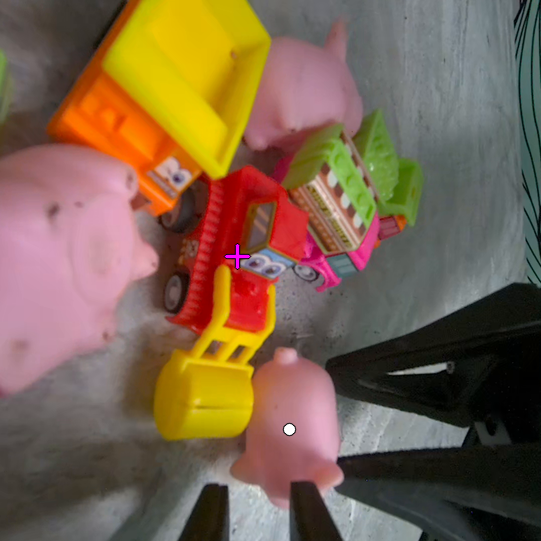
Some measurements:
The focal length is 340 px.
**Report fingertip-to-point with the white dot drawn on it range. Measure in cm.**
2.0 centimetres

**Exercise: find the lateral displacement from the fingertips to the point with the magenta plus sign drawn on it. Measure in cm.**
Left by 0.6 centimetres

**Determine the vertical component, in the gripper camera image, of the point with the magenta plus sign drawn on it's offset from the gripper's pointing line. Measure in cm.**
Up by 6.1 centimetres

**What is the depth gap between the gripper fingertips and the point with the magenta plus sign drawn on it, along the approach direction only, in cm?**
1.8 centimetres

